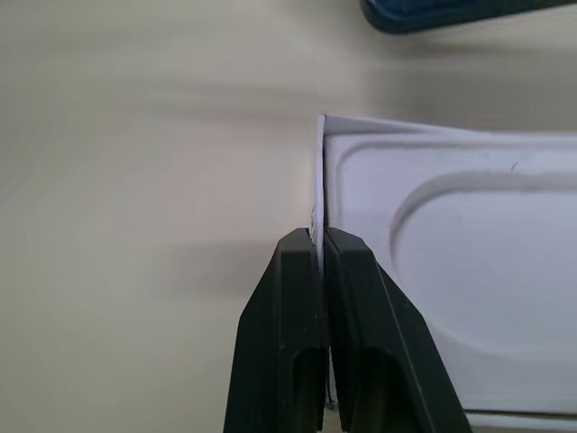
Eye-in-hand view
Say the depth of the point at (300, 271).
(1) 71 mm (2) 123 mm
-> (1) 71 mm
How far into the scene is the point at (332, 378), counting from the camera?
(1) 101 mm (2) 70 mm
-> (2) 70 mm
Need depth of the point at (557, 161) from the camera.
(1) 112 mm (2) 214 mm
-> (1) 112 mm
Which is closer to the camera if you compare the point at (377, 129) and the point at (523, 388)?
(1) the point at (377, 129) (2) the point at (523, 388)
-> (2) the point at (523, 388)
Where along the depth axis is the point at (339, 382), counting from the camera?
(1) 130 mm (2) 68 mm
-> (2) 68 mm
Quick one: depth of the point at (355, 200)?
(1) 52 mm (2) 25 mm (3) 106 mm
-> (3) 106 mm
How long would a straight line from the point at (377, 129) to the point at (523, 388) be?
(1) 156 mm (2) 80 mm
-> (2) 80 mm
